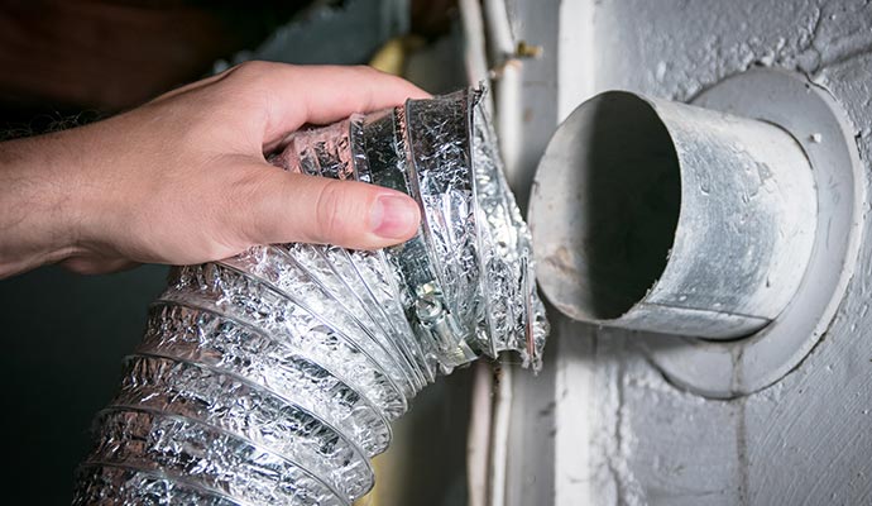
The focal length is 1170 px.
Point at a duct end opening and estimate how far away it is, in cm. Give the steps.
Pixel: (607, 208)
Edges: (589, 319), (624, 94)
Apparent span = √((624 − 589)² + (319 − 94)²) = 228 px
Actual span ≈ 10.1 cm
Distance from the camera = focal length × actual span / apparent span = 1170 × 10.1 / 228 = 51.8 cm
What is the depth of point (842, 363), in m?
0.462
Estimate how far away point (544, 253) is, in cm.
51.9
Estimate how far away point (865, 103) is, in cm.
46.6
